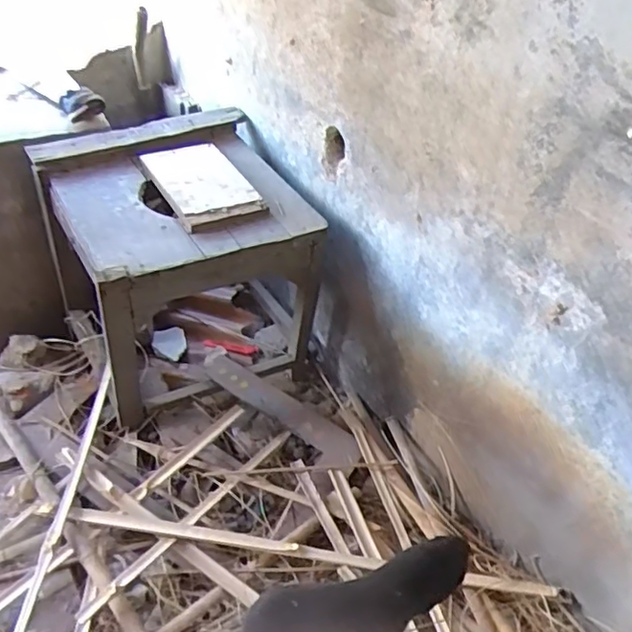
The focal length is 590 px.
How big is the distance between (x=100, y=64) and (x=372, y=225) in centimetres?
81.8

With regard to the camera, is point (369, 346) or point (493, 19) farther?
point (369, 346)

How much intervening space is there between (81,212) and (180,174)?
0.191 metres

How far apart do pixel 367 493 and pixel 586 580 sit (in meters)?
0.392

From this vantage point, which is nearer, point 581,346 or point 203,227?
point 581,346

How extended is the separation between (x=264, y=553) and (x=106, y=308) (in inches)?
19.00

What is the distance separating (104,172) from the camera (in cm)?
114.2

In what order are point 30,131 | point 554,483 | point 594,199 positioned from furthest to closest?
point 30,131 > point 554,483 > point 594,199

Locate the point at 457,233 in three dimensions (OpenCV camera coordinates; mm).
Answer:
(214, -126, 902)

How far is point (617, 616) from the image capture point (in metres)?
0.881

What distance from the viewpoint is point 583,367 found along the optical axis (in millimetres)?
786

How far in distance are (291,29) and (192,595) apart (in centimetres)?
100.5

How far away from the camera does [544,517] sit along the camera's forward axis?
0.950 metres

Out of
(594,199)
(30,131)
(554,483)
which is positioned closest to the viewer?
(594,199)

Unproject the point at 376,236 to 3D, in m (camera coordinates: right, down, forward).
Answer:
(0.109, -0.143, 1.065)

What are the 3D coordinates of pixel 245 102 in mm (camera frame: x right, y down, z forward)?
(-156, -472, 1316)

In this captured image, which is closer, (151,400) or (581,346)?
(581,346)

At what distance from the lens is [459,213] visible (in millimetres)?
881

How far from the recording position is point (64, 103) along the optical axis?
3.939 feet

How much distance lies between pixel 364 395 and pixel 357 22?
727 mm

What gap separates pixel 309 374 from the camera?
4.610 ft

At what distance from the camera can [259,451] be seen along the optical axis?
114.7 cm

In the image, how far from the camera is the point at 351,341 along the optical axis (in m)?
1.277
